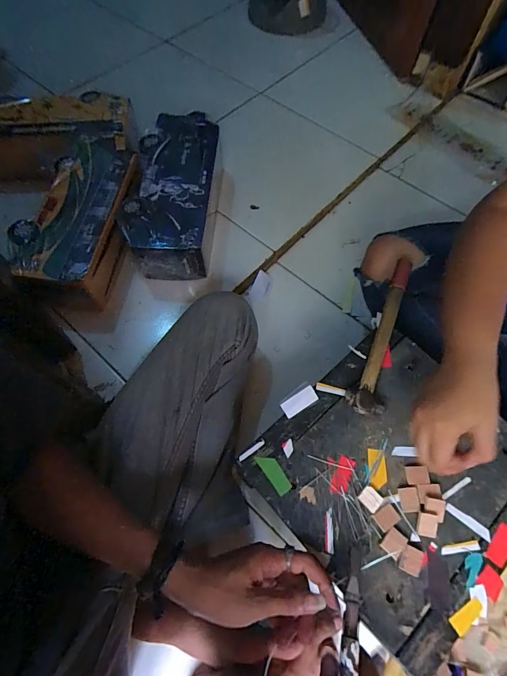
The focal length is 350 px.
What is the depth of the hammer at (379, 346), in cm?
47.0
